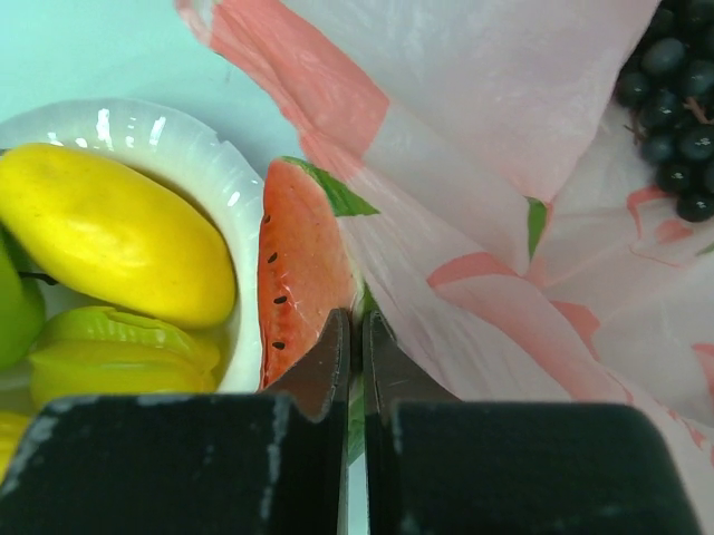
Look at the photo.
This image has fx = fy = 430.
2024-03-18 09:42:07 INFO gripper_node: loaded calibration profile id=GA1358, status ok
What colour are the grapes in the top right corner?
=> The grapes are black.
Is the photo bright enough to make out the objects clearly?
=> Yes, the scene is brightly lit and the main objects are easy to make out.
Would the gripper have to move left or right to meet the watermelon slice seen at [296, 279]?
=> left
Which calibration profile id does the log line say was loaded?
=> GA1358
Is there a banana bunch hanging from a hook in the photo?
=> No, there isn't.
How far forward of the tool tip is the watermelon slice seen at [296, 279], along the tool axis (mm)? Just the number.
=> 18
